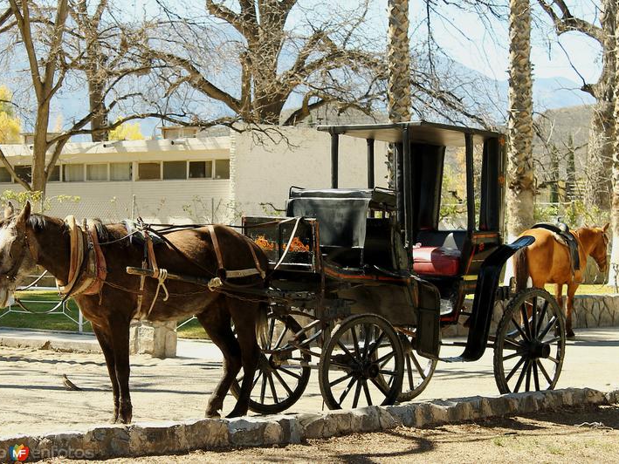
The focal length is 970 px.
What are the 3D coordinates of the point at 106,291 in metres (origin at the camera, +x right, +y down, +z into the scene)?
(-1.74, 0.51, 8.27)

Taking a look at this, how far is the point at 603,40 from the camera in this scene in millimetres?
25211

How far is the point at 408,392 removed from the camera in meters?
10.1

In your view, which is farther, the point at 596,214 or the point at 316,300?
the point at 596,214

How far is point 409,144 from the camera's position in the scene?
380 inches

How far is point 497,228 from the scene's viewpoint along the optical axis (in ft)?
35.1

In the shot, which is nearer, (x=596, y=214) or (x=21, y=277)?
(x=21, y=277)

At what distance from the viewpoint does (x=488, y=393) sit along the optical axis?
36.6 feet

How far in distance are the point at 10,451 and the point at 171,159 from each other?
34068 millimetres

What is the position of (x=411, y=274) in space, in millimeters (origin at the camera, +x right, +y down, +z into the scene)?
(1024, 425, 9696)

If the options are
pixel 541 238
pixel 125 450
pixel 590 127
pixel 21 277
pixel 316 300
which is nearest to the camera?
pixel 125 450

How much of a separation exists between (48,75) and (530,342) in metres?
18.1

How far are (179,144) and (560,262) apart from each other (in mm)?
24229

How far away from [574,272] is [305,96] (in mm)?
16051

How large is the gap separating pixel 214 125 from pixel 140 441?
22.1 m

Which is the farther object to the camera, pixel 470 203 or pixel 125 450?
pixel 470 203

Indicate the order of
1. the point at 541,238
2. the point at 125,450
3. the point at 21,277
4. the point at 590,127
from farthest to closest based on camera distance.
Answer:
the point at 590,127
the point at 541,238
the point at 21,277
the point at 125,450

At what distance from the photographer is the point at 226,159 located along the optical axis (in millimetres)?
38361

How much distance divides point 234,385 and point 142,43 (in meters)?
16.0

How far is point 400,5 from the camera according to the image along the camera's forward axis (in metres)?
17.4

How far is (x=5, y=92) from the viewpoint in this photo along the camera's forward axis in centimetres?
7235

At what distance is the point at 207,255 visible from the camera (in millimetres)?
9112

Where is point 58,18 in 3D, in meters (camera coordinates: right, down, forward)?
(-6.05, -5.16, 23.22)
